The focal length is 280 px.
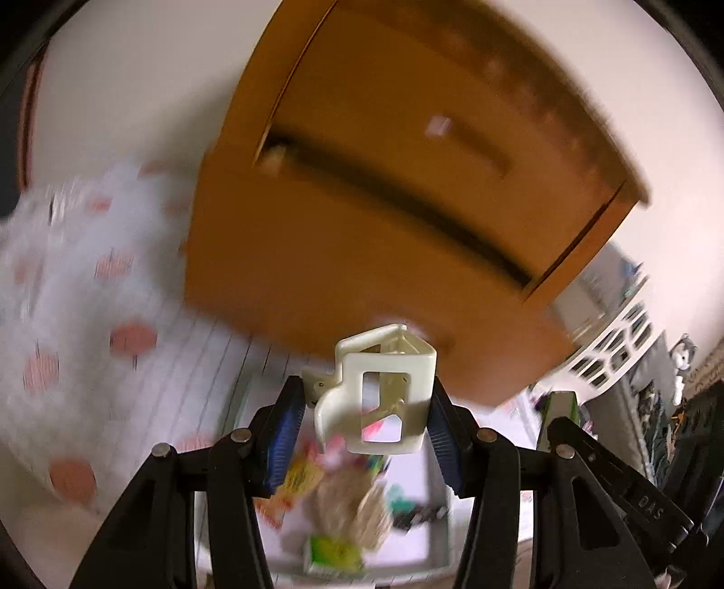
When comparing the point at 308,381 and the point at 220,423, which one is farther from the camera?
the point at 220,423

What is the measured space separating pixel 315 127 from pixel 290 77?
61mm

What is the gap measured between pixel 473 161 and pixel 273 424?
288 mm

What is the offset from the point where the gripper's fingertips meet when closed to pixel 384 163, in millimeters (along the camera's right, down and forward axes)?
(24, -184, 121)

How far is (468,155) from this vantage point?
0.237 meters

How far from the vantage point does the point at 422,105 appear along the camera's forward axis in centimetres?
20.6

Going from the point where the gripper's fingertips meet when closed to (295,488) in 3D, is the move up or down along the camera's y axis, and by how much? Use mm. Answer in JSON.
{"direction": "down", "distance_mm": 159}

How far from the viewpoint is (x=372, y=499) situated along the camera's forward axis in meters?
0.262

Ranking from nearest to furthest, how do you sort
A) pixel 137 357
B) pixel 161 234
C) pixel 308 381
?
pixel 308 381 → pixel 137 357 → pixel 161 234

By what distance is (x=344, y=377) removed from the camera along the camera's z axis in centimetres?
10.4

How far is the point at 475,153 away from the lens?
0.234m

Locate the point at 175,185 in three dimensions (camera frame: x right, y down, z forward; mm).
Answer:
(-459, -313, 525)

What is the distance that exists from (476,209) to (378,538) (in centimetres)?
39.1

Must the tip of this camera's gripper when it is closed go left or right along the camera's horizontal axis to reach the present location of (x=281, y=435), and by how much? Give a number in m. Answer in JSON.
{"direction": "left", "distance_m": 0.025}

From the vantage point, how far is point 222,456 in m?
0.065

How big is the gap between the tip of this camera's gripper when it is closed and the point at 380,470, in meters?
0.256

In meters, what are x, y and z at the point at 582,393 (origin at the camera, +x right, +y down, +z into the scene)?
(0.785, 0.287, 0.721)

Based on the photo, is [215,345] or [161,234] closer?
[215,345]

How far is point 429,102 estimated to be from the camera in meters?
0.203

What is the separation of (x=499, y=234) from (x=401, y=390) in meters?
0.268

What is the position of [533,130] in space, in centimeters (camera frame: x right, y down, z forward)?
(18.0, -18.9, 20.3)

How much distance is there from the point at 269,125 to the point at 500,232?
28.1 centimetres

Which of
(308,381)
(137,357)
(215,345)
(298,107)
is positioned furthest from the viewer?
(215,345)

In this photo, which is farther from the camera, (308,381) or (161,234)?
(161,234)

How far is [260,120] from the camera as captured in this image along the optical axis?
0.704 ft

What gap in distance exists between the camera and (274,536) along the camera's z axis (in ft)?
0.728

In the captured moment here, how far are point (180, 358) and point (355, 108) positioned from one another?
361 mm
